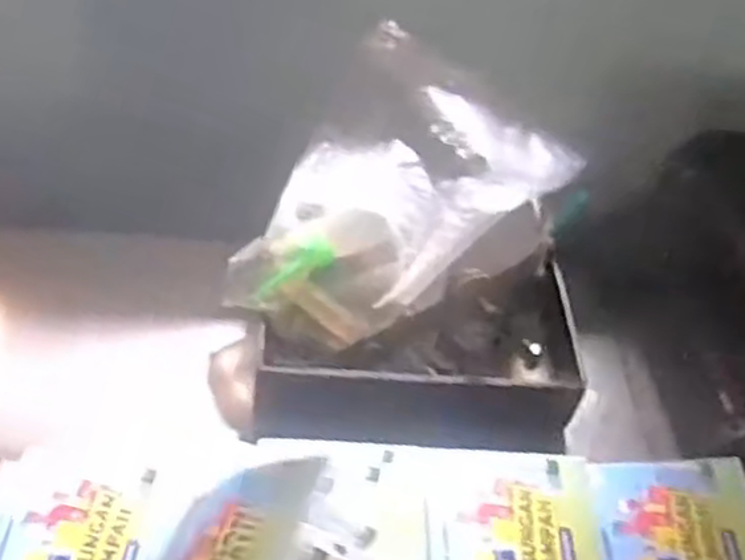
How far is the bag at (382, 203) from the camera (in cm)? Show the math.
Endpoints: (455, 67), (289, 337)
True size ≈ 23.4 cm
Size in the image = sqrt((455 - 289)^2 + (337 - 67)^2) = 317 px
Focal length ≈ 890 px
Distance = focal length * true size / size in the image = 890 * 23.4 / 317 = 65.7 cm
